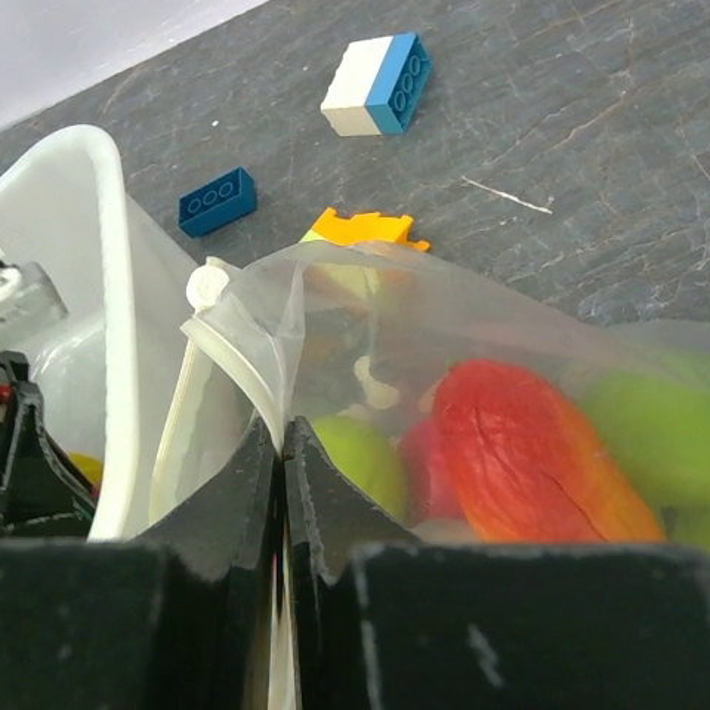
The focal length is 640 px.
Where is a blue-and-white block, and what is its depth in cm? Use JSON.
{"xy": [383, 70], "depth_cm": 45.2}
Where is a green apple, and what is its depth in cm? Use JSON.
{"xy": [688, 428], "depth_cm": 25.9}
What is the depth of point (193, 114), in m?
0.624
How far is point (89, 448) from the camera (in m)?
0.498
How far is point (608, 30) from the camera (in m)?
0.402
